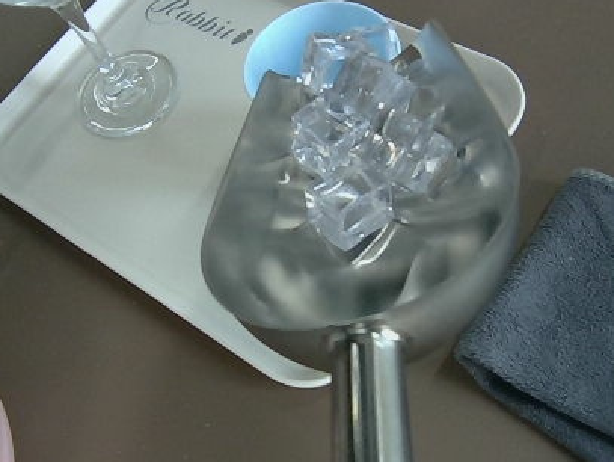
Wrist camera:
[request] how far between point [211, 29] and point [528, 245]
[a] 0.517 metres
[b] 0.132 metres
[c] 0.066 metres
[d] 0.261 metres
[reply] d
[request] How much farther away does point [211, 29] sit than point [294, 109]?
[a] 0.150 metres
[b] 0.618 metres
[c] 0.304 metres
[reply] c
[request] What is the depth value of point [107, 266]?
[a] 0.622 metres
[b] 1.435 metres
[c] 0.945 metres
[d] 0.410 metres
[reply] d
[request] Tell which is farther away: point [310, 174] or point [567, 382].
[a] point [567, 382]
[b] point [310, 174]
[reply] a
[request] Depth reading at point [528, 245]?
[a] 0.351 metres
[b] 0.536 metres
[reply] a
